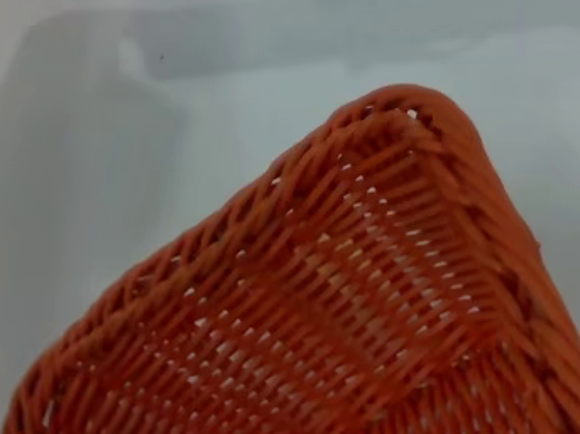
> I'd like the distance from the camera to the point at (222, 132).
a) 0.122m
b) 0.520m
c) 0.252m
b
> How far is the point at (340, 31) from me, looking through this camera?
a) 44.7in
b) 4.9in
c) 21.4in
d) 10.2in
c
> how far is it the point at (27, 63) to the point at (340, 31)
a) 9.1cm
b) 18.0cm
b
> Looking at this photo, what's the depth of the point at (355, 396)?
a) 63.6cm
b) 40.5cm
b
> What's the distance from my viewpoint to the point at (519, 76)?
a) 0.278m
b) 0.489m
b
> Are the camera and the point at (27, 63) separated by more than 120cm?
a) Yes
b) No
b
